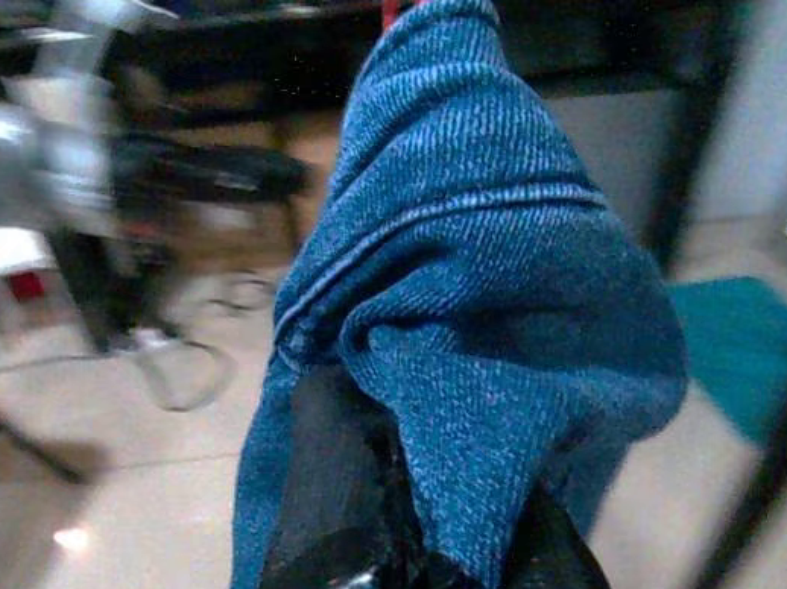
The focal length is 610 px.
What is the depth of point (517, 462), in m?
0.061
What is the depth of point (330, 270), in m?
0.088
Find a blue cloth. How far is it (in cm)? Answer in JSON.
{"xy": [467, 272], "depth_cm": 7.7}
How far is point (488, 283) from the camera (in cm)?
7.7
